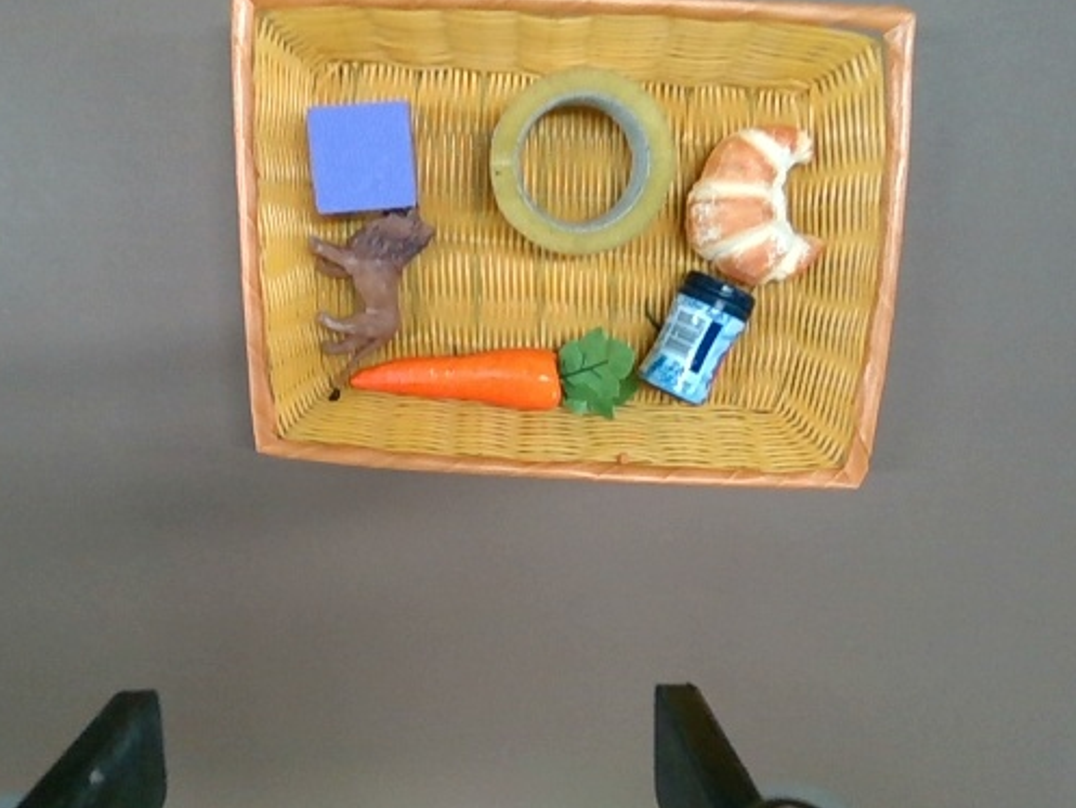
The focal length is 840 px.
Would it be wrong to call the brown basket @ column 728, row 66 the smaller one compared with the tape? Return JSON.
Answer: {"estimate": "yes"}
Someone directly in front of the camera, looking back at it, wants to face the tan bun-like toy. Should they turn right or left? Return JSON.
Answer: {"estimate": "left"}
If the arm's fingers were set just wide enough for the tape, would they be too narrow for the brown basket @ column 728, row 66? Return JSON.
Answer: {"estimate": "yes"}
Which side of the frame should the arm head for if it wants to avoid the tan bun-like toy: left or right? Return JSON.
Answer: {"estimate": "left"}
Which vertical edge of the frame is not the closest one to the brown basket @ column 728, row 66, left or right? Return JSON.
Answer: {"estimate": "left"}
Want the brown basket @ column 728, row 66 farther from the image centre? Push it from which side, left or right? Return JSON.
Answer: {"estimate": "left"}
